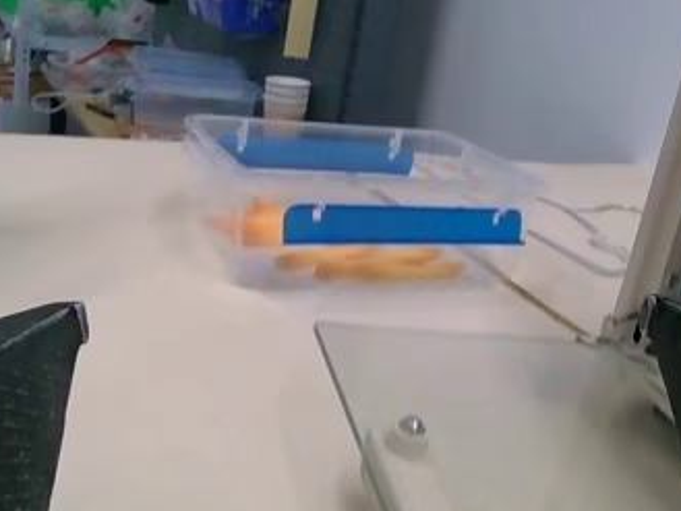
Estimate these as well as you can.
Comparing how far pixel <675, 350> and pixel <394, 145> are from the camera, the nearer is pixel <675, 350>.
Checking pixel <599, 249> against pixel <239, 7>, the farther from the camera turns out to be pixel <239, 7>.
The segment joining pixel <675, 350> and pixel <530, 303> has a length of 40.8 centimetres.
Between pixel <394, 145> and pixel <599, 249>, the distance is 17.2 centimetres.
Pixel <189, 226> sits 51.7 centimetres from the camera.
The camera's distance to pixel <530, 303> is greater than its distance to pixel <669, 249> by 15.0 centimetres.
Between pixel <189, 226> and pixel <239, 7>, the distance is 83.0 centimetres.
